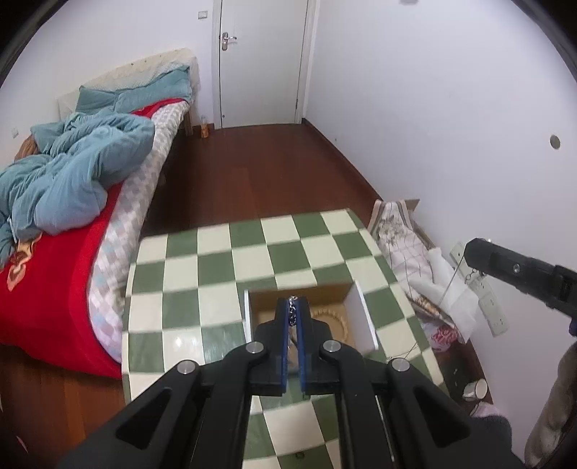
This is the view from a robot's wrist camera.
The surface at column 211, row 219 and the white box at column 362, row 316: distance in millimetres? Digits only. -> 1025
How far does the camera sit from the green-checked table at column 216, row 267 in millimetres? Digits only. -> 430
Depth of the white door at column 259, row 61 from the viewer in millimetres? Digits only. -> 1555
